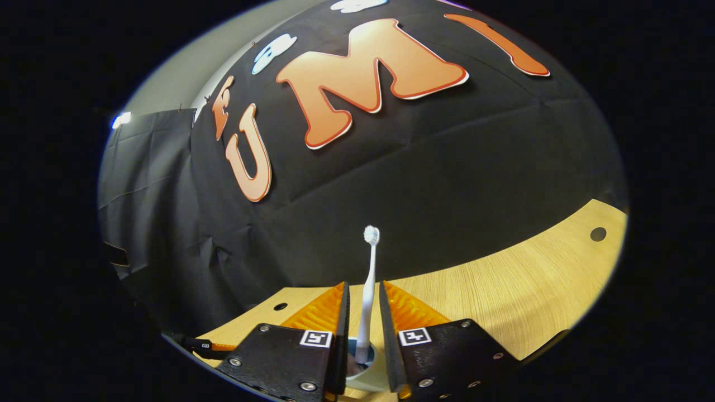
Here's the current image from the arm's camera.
> Find the distance between pixel [230, 146] and the camera.
A. 0.469 m
B. 0.705 m
A. 0.469 m
> What distance separates pixel [453, 306] from the camera?
A. 0.311 m
B. 0.210 m
C. 0.142 m
D. 0.461 m
B. 0.210 m
> Is pixel [337, 324] or pixel [475, 291] the nearer one?
A. pixel [337, 324]
B. pixel [475, 291]
A. pixel [337, 324]
